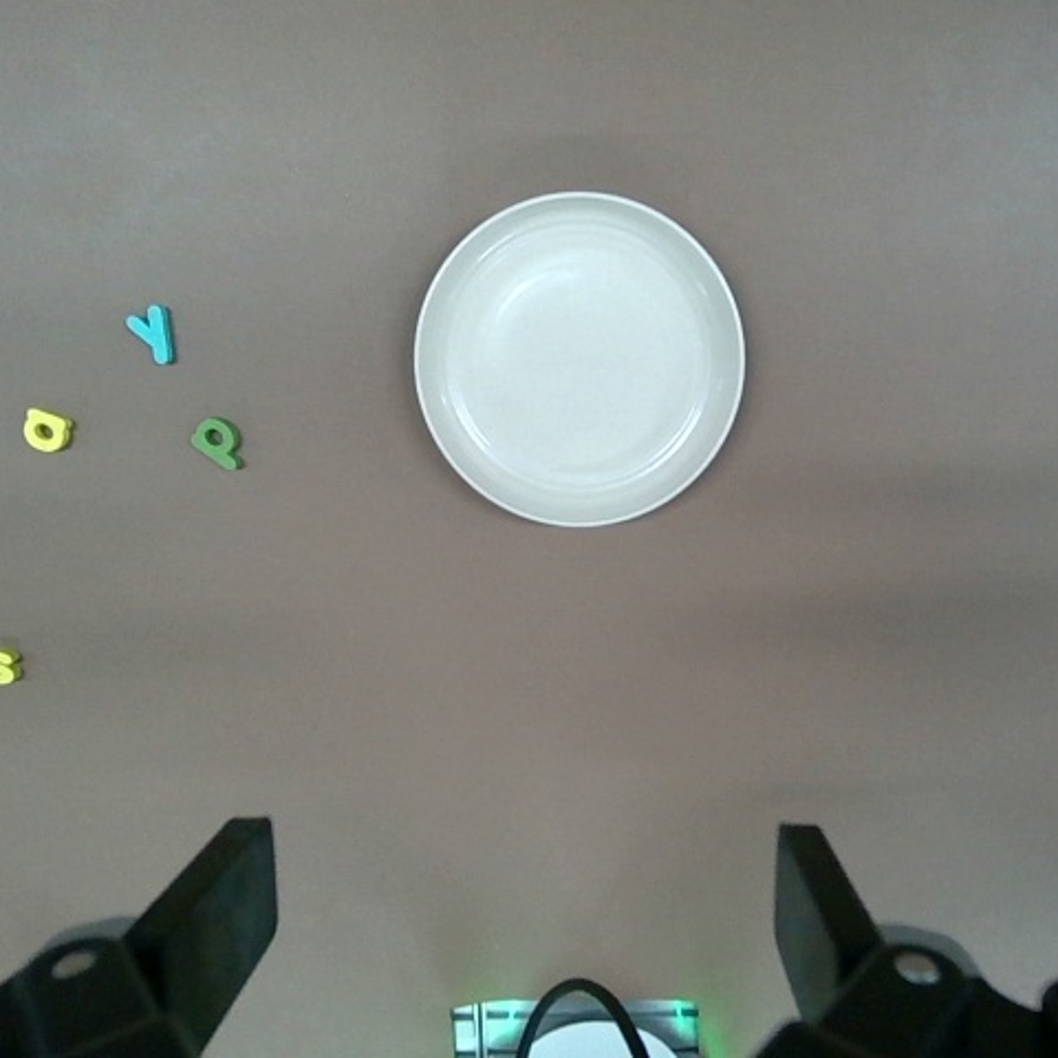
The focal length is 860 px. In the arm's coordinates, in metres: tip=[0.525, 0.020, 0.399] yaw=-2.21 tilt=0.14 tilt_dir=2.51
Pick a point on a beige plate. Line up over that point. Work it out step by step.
Beige plate: pixel (580, 360)
Where the gripper would land: (565, 468)
Error right in the image ~ 0.011 m
Error up in the image ~ 0.068 m
Image right, in the arm's axes = (cos(yaw), sin(yaw)) = (cos(-2.21), sin(-2.21)) = (-0.597, -0.803)
Image up, in the arm's axes = (-sin(yaw), cos(yaw)) = (0.803, -0.597)
Move = error right * image right + error up * image up = 0.011 * (-0.597, -0.803) + 0.068 * (0.803, -0.597) = (0.048, -0.049) m
Target = tip + move = (0.525, 0.020) + (0.048, -0.049) = (0.573, -0.029) m
Distance to move = sqrt(0.048**2 + (-0.049)**2) = 0.069 m
Already lined up (within 0.02 m)? 0.069 >= 0.02, so no
